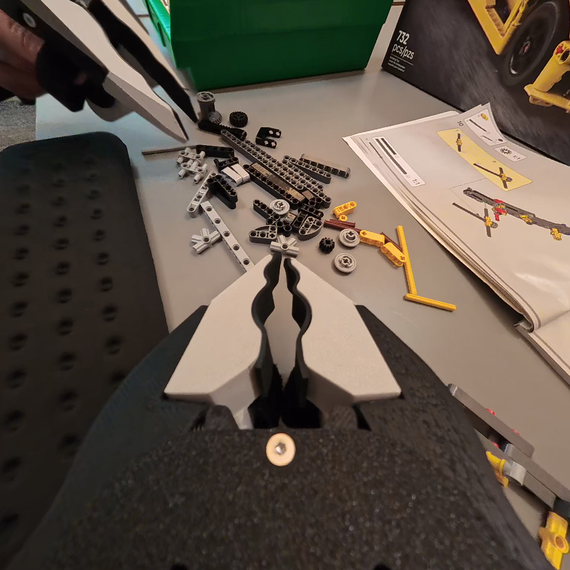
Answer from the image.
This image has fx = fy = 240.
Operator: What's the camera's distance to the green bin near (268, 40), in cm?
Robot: About 28.7 cm
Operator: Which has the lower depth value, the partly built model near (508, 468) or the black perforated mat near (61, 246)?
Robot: The partly built model
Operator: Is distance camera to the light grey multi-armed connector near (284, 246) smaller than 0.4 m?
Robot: Yes
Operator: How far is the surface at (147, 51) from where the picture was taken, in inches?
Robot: About 7.8 in
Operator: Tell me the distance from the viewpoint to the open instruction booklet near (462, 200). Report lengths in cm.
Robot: About 24.8 cm
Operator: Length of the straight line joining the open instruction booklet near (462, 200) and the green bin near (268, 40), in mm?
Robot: About 293 mm
